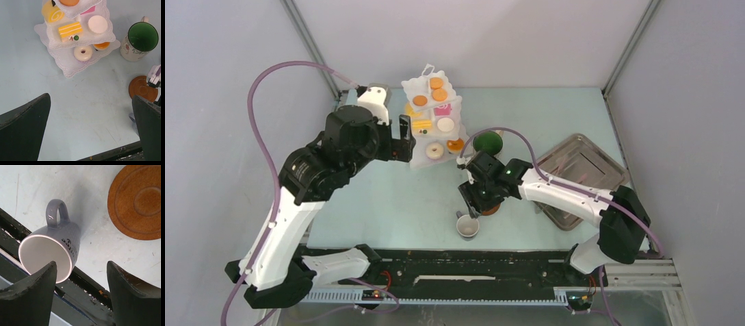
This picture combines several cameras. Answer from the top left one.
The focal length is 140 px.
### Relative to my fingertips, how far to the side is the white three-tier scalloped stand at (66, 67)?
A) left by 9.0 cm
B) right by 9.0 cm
A)

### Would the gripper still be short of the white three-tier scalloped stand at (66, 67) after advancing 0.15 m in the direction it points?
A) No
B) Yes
B)

